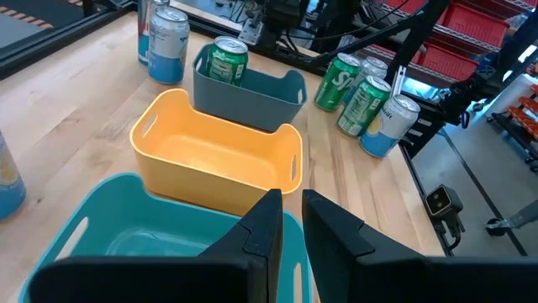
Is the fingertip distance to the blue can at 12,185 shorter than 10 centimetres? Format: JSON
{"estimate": false}

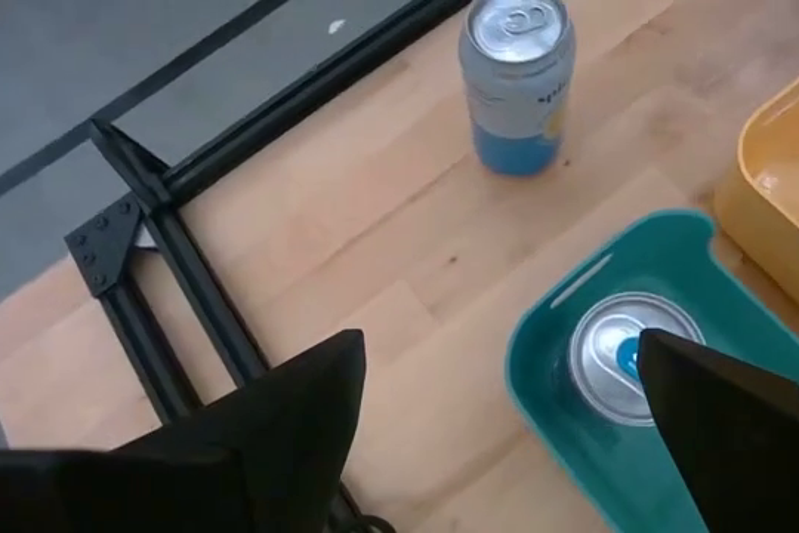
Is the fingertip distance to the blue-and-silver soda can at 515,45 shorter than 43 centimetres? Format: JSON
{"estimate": true}

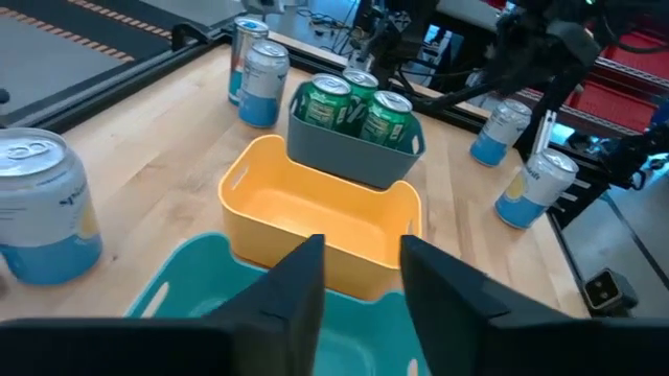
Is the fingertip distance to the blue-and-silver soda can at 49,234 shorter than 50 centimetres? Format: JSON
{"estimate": true}

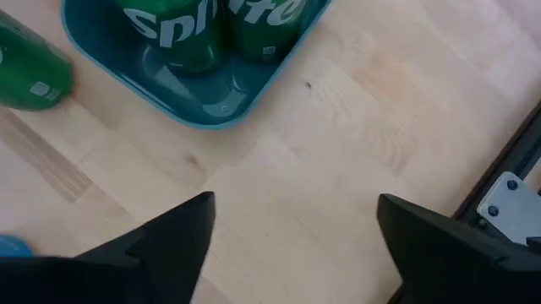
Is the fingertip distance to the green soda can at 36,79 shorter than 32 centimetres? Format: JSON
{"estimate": true}

